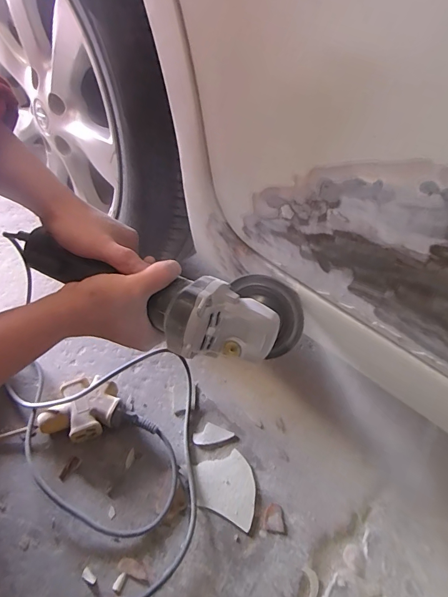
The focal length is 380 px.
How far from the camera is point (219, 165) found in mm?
355

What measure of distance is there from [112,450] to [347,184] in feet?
1.55

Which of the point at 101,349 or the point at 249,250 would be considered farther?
the point at 101,349

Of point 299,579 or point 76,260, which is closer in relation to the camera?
point 76,260

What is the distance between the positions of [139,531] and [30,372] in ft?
0.98

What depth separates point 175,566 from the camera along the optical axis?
0.47m

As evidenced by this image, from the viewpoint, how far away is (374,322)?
0.34m

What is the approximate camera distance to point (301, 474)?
558 mm

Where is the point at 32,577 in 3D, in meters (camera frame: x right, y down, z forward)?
(-0.225, 0.323, 0.439)

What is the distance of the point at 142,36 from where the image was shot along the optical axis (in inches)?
15.06

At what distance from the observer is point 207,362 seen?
0.66 m

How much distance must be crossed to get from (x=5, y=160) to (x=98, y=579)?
1.546ft

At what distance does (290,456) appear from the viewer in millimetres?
572

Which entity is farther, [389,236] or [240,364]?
[240,364]

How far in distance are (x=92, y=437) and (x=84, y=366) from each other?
130mm

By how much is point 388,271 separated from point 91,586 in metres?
0.47

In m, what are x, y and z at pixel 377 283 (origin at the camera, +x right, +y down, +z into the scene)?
(0.120, -0.013, 0.314)

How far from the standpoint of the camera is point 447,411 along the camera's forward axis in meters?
0.35

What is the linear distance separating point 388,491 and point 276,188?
46.2cm

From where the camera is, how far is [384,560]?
50.0cm

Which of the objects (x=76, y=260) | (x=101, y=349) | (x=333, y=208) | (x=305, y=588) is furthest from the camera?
(x=101, y=349)

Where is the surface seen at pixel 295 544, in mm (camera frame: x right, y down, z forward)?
(85, 304, 500)

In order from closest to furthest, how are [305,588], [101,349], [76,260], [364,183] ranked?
[364,183]
[76,260]
[305,588]
[101,349]
